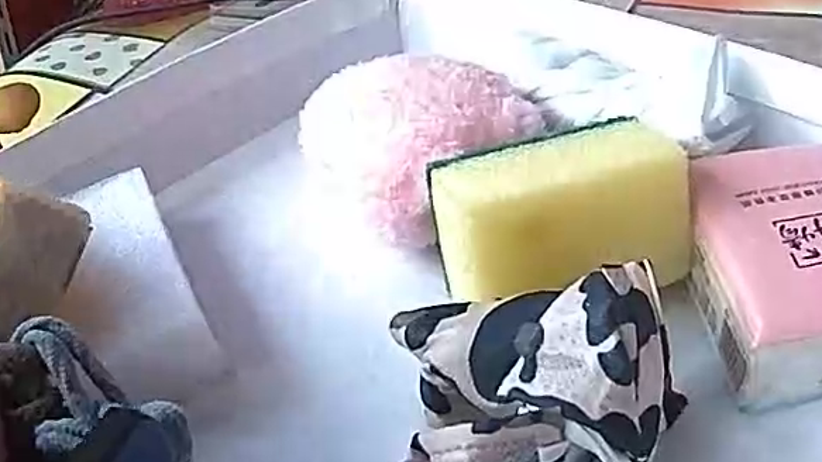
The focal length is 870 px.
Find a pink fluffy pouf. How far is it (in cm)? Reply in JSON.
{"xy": [392, 124], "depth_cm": 23.3}
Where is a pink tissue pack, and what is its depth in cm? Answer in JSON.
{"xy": [808, 279], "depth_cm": 18.7}
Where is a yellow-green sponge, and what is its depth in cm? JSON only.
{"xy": [561, 202], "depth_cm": 20.0}
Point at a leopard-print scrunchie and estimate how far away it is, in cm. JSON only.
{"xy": [533, 420], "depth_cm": 15.0}
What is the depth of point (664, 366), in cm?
17.0
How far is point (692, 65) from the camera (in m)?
0.25
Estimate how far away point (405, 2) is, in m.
0.35
